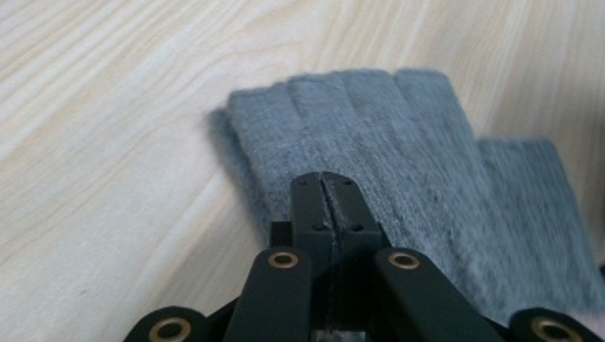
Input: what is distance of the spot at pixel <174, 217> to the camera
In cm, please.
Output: 12.1 cm
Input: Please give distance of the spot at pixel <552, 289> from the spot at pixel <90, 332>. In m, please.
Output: 0.148 m
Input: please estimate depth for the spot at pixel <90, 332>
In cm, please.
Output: 10.0 cm
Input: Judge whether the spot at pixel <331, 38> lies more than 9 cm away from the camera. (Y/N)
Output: Y
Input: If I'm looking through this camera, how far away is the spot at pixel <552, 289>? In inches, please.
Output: 4.8 in
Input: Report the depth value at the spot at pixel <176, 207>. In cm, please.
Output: 12.2 cm
